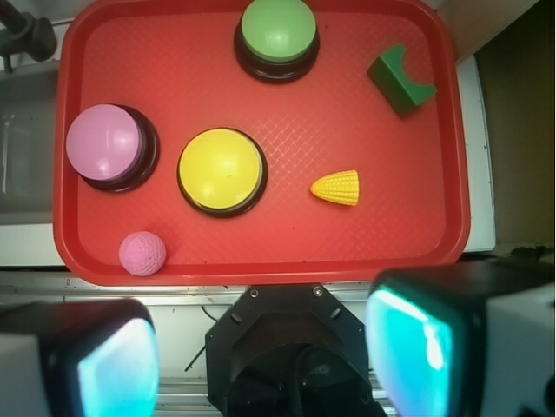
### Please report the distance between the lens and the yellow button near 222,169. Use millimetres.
253 millimetres

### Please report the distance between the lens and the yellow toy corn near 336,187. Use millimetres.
266 millimetres

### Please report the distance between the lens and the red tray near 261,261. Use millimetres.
286 millimetres

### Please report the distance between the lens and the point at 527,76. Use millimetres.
244 millimetres

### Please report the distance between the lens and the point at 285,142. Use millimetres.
292 millimetres

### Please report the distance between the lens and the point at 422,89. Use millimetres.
268 millimetres

